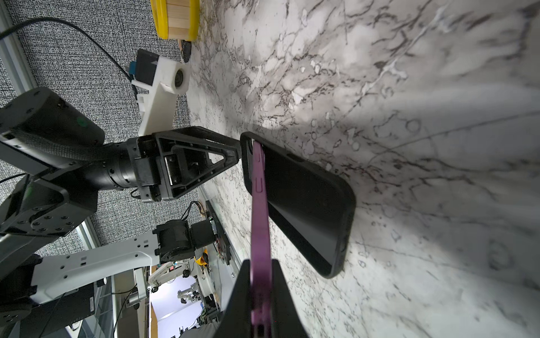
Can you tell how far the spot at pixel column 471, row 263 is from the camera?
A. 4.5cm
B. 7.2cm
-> B
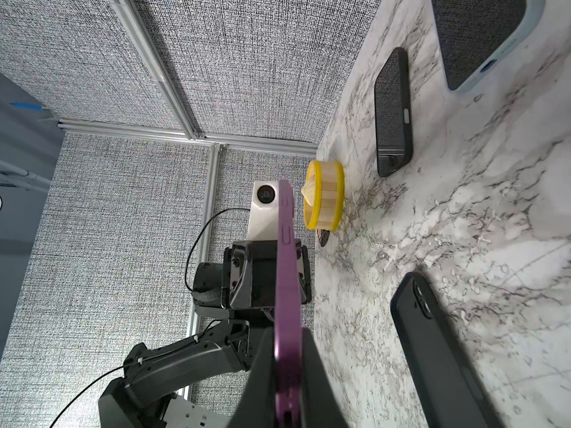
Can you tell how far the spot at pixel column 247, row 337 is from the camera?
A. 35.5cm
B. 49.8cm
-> A
